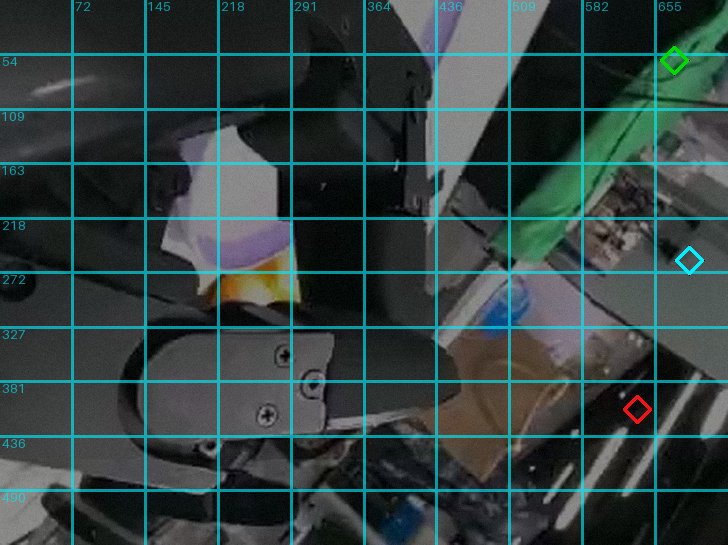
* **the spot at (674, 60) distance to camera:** 0.85 metres
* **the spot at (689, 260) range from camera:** 1.51 metres
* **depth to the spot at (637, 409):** 5.70 metres
